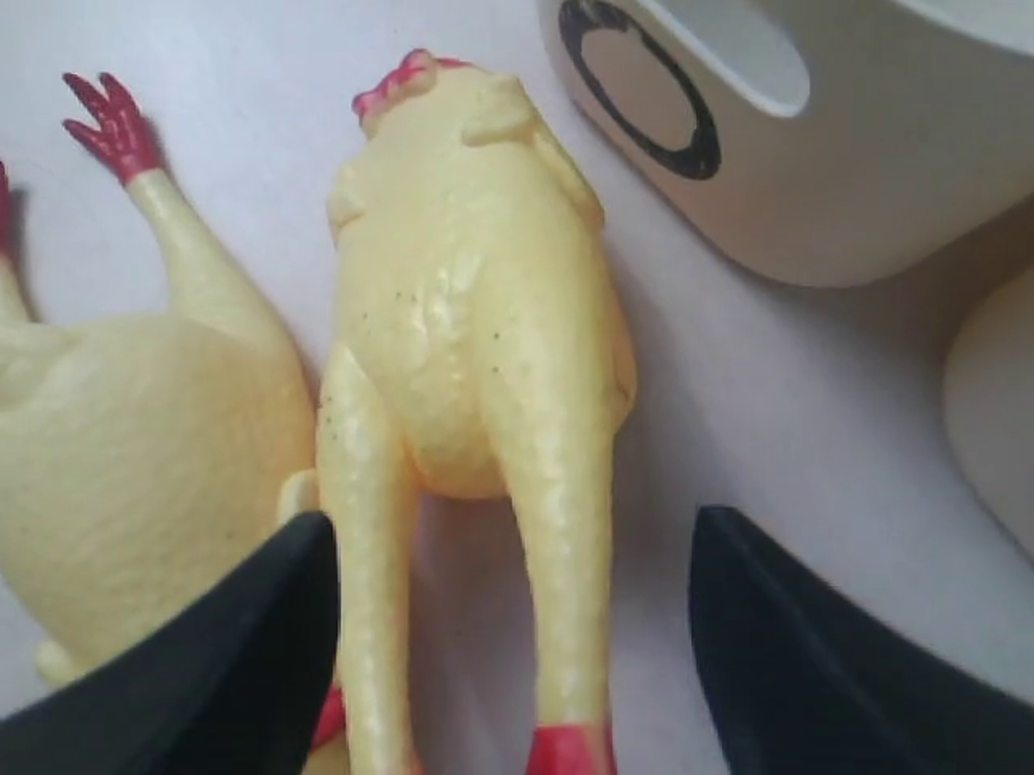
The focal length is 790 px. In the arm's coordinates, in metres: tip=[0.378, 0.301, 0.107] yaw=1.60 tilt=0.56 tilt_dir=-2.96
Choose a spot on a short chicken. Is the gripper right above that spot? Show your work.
Short chicken: at (467, 323)
Spot straight below the gripper: (522, 557)
Error right in the image ≈ -0.015 m
Error up in the image ≈ 0.050 m
Image right, in the arm's axes = (cos(yaw), sin(yaw)) = (cos(1.60), sin(1.60)) = (-0.029, 1.000)
Image up, in the arm's axes = (-sin(yaw), cos(yaw)) = (-1.000, -0.029)
Move = error right × image right + error up × image up = -0.015 × (-0.029, 1.000) + 0.050 × (-1.000, -0.029) = (-0.050, -0.016) m
Goal = tip + move = (0.378, 0.301) + (-0.050, -0.016) = (0.328, 0.285) m
Length of the move = √((-0.050)² + (-0.016)²) = 0.052 m
Lined up (within 0.02 m)? 0.052 ≥ 0.02, so no
